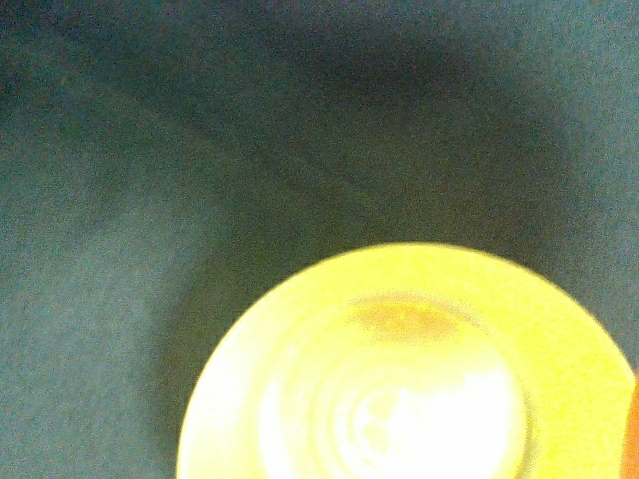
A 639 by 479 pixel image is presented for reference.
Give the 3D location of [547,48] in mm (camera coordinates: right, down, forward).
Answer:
(73, -62, 197)

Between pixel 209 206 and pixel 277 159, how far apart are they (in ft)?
0.09

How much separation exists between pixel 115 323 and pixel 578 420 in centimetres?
14.7

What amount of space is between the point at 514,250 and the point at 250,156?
9.2 centimetres

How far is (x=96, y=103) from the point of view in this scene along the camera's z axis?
201 mm

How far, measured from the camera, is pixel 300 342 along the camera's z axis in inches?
7.79

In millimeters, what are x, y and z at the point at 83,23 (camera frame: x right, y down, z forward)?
(-78, -71, 201)

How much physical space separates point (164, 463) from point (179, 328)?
0.146 feet

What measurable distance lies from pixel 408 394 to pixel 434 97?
97mm

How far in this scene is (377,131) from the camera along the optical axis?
19.9cm

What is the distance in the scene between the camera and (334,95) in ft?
0.65

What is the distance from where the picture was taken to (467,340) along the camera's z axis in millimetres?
197

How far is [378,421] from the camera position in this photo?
0.653 feet

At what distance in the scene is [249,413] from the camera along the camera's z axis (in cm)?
19.3

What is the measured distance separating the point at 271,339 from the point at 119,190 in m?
0.07

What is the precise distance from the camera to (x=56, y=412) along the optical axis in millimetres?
202

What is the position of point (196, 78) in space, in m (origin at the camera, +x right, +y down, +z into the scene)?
(-0.041, -0.053, 0.200)

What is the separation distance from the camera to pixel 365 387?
0.20 m
